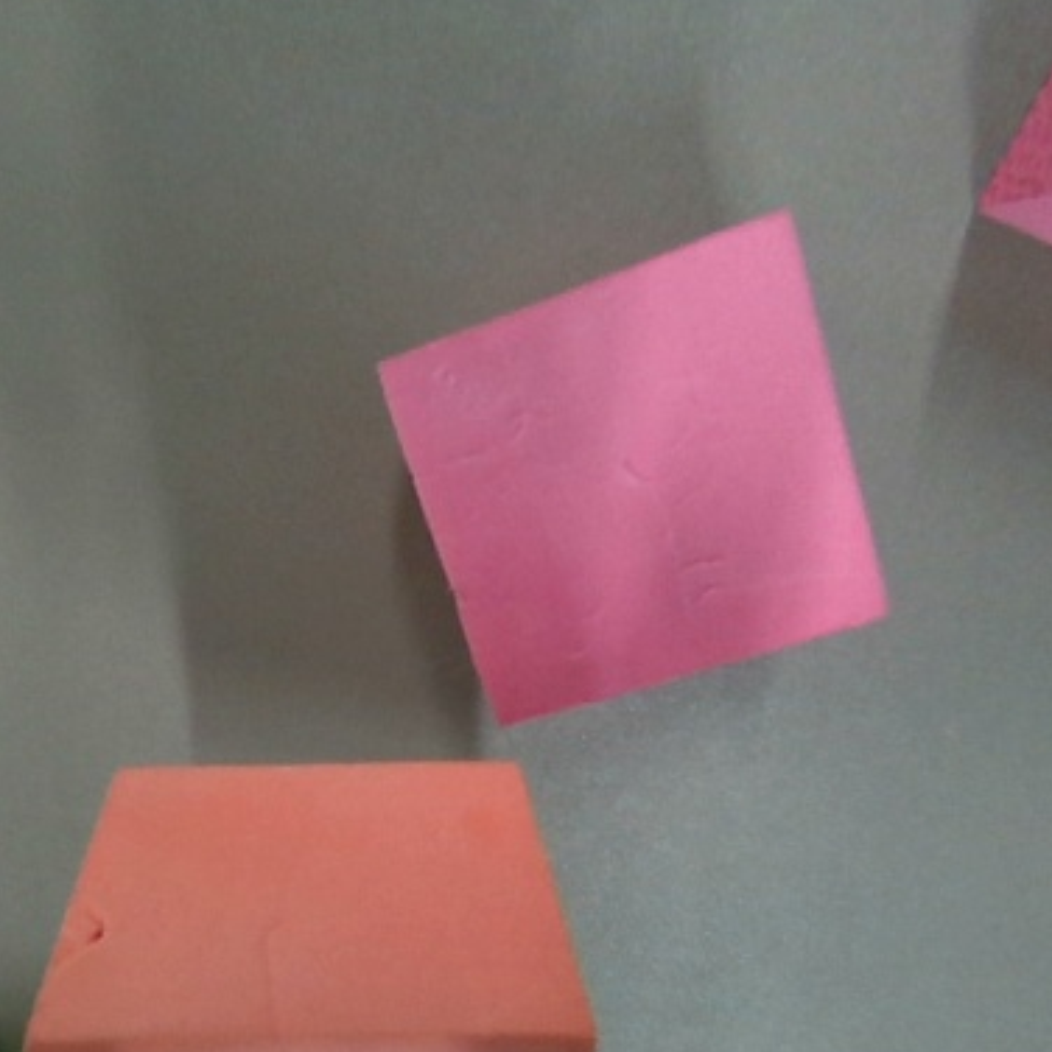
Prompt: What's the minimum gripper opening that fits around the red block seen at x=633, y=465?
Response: 0.059 meters

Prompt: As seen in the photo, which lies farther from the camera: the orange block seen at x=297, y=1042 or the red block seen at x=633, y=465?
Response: the red block

